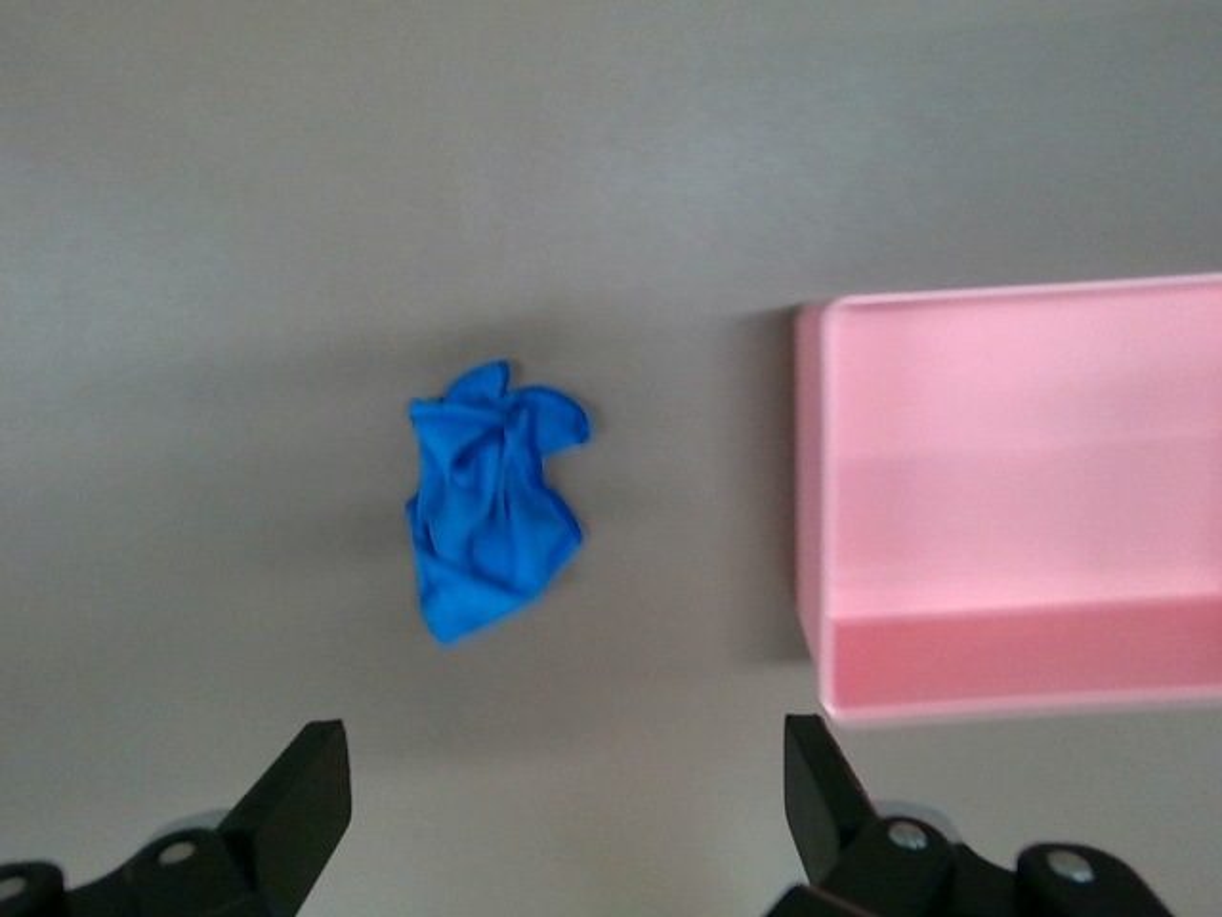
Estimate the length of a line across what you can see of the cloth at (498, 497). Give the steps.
True size ≈ 17.3 cm
Opposite edges: (496, 619), (501, 361)
Apparent size = sqrt((501 - 496)^2 + (619 - 361)^2) = 258 px
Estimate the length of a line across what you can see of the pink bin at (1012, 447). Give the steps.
True size ≈ 25.2 cm
Opposite edges: (1001, 290), (1026, 709)
Apparent size = sqrt((1026 - 1001)^2 + (709 - 290)^2) = 420 px
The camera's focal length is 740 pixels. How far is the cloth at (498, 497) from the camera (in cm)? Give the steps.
Distance = focal length * true size / apparent size = 740 * 17.3 / 258 = 49.6 cm
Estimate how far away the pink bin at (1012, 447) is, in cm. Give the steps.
Distance = focal length * true size / apparent size = 740 * 25.2 / 420 = 44.4 cm
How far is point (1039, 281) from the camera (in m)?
0.450
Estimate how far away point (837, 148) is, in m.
0.432
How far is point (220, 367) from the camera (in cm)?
47.1
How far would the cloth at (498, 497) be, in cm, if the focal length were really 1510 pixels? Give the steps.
Distance = focal length * true size / apparent size = 1510 * 17.3 / 258 = 101.3 cm
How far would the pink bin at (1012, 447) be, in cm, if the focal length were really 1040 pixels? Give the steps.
Distance = focal length * true size / apparent size = 1040 * 25.2 / 420 = 62.4 cm
